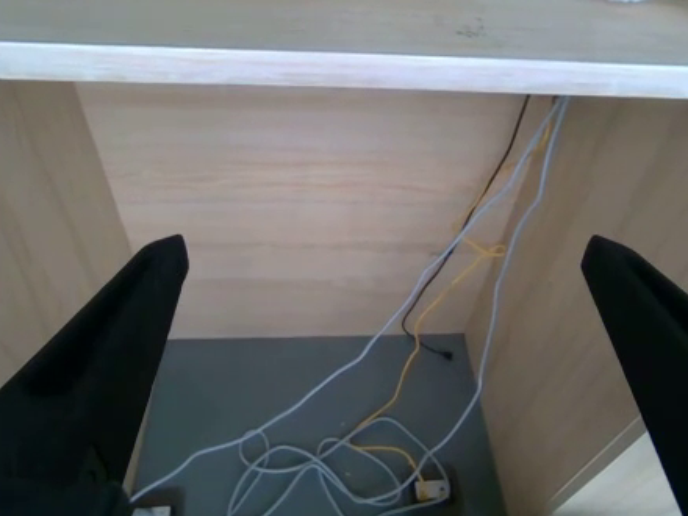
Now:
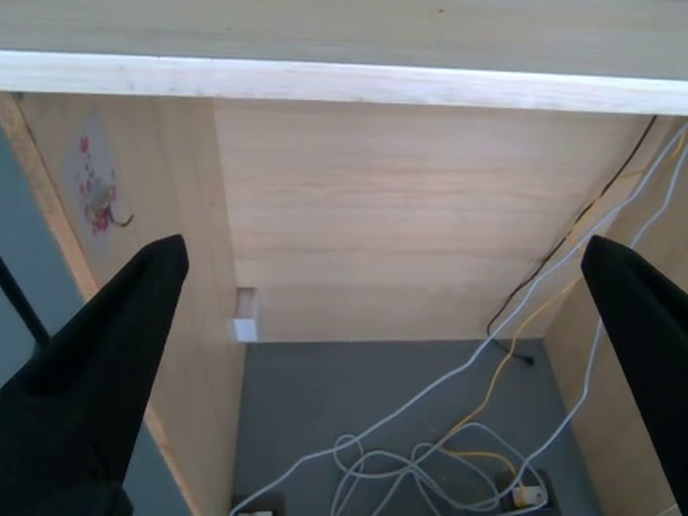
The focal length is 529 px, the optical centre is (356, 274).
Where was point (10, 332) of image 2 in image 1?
out of view
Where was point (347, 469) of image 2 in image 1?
[250, 464]
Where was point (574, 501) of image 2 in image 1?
[477, 494]
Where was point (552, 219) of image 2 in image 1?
[446, 212]
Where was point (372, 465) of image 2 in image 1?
[277, 460]
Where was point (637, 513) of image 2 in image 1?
[532, 504]
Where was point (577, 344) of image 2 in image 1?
[486, 338]
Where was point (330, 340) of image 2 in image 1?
[248, 335]
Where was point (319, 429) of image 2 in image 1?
[227, 423]
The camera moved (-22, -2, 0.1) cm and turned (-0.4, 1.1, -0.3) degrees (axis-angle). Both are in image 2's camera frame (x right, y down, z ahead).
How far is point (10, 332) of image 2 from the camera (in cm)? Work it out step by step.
Match in image 1: out of view, so can't triangulate
Depth by eye: about 123.6 cm
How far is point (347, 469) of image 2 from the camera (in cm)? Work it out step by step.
Match in image 1: (250, 464)
Lens distortion: small
Corrected for the turn = (250, 464) rotated by (0.4, -1.1, 0.3) degrees = (239, 460)
Shift in x = 239 - 347 = -108 px
Pixels from centre = 239 - 356 = -117 px
Depth = (focal length * move right - pixels from centre * move ahead) / shift = (529 * (-22) - (-117) * 0.1) / (-108) = (-11638 - (-11.7)) / (-108) = -11626.3 / (-108) = 107.7 cm
